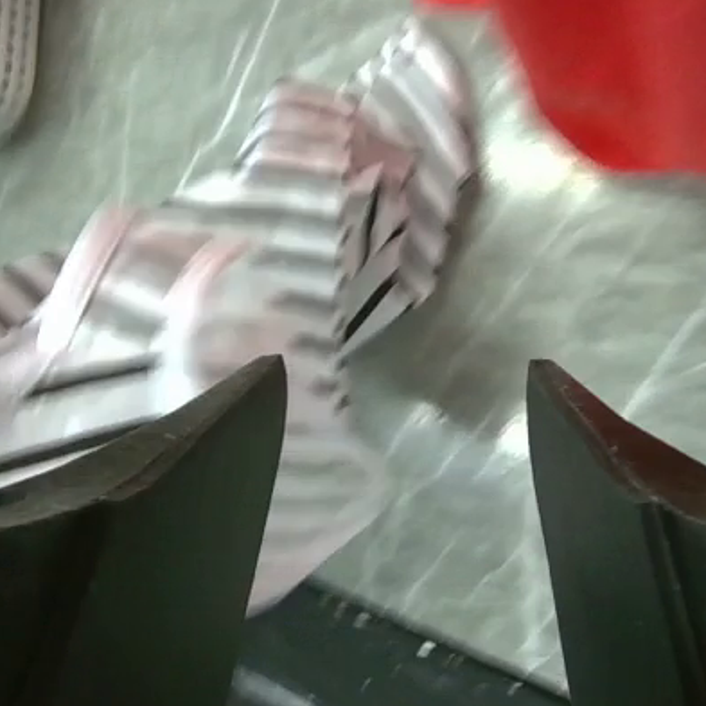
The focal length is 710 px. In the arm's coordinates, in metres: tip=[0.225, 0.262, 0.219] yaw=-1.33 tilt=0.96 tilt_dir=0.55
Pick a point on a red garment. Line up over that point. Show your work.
Red garment: pixel (694, 17)
Going straight down, the gripper lands at: (591, 340)
Offset right in the picture ≈ 0.056 m
Offset up in the picture ≈ 0.083 m
Picture right, in the arm's axes = (cos(yaw), sin(yaw)) = (cos(-1.33), sin(-1.33)) = (0.238, -0.971)
Picture up, in the arm's axes = (-sin(yaw), cos(yaw)) = (0.971, 0.238)
Move = offset right · picture right + offset up · picture up = 0.056 · (0.238, -0.971) + 0.083 · (0.971, 0.238) = (0.094, -0.035) m
New position = tip + move = (0.225, 0.262) + (0.094, -0.035) = (0.319, 0.227) m
Distance to move = √(0.094² + (-0.035)²) = 0.100 m
Lined up before moving (within 0.02 m)? 0.100 ≥ 0.02, so no
